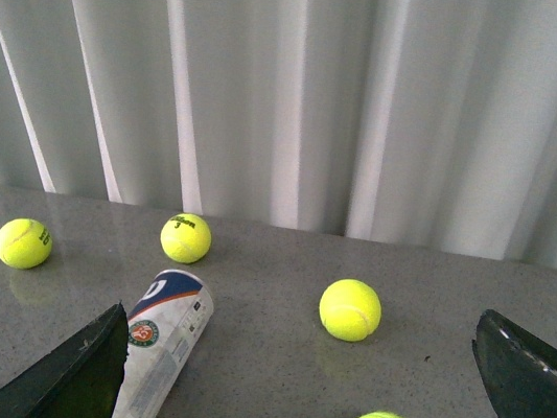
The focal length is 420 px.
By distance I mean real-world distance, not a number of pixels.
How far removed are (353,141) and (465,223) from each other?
21.1cm

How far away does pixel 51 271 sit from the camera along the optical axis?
0.558m

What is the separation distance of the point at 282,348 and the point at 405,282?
0.213 m

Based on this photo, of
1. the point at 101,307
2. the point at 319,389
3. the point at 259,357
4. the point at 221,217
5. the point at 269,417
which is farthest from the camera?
the point at 221,217

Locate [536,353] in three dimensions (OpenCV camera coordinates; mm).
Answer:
(50, 28, 82)

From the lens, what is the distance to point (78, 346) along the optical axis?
7.9 centimetres

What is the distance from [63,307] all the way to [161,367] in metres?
0.217

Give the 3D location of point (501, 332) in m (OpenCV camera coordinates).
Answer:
(0.048, 0.027, 0.091)

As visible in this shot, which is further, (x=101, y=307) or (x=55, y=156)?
(x=55, y=156)

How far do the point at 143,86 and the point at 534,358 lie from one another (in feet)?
2.176

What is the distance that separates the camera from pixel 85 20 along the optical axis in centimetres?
56.7

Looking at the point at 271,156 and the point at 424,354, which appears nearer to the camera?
the point at 424,354

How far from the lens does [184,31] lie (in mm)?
549

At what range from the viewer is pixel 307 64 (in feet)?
1.798

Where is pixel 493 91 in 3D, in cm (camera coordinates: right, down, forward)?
(27.7, -15.1, 55.0)

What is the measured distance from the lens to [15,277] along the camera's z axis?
0.543 meters

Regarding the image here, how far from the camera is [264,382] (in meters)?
0.414

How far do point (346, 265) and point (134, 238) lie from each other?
327mm

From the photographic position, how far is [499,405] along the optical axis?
0.299 feet

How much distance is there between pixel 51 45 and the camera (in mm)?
631

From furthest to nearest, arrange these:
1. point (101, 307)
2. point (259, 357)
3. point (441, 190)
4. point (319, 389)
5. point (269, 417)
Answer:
point (441, 190) > point (101, 307) > point (259, 357) > point (319, 389) > point (269, 417)

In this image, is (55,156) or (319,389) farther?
(55,156)

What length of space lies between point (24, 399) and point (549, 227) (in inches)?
28.63
